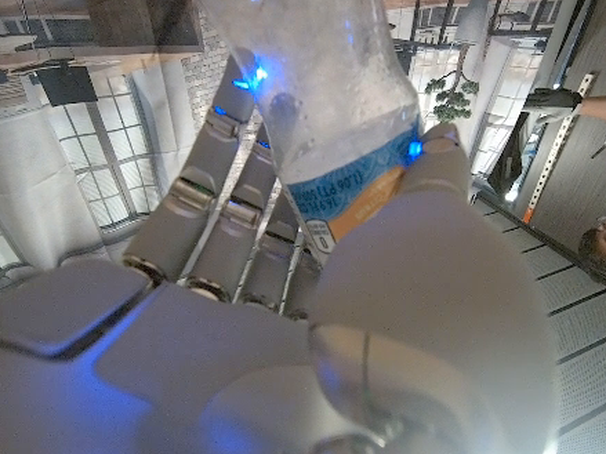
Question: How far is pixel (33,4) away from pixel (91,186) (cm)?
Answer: About 29.8 centimetres.

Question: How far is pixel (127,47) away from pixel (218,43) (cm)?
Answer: About 16.1 centimetres.

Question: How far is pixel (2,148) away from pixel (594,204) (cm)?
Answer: About 240.6 centimetres.

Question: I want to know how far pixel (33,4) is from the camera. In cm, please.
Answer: About 49.5 centimetres.

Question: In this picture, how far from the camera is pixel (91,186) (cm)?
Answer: About 66.5 centimetres.

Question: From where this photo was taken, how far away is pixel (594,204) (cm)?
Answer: About 164.7 centimetres.

